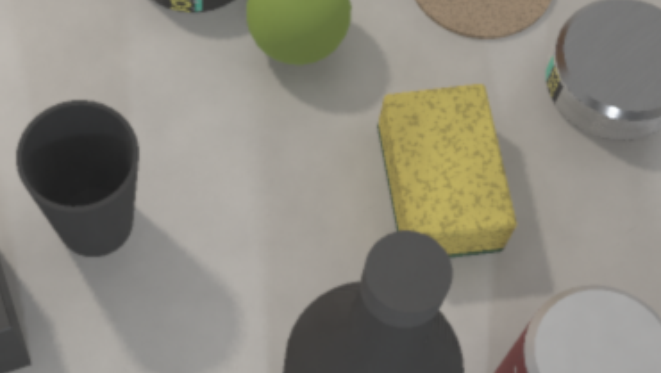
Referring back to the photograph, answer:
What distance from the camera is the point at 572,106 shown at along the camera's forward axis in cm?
79.2

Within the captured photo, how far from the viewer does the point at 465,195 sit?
741mm

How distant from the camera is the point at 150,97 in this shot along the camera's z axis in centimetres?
79.8

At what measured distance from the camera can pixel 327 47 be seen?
0.781m

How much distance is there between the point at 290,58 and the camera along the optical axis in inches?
30.80

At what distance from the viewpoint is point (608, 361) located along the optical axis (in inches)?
24.93

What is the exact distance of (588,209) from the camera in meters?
0.787

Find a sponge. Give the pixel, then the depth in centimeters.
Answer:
[447,168], 74.7 centimeters
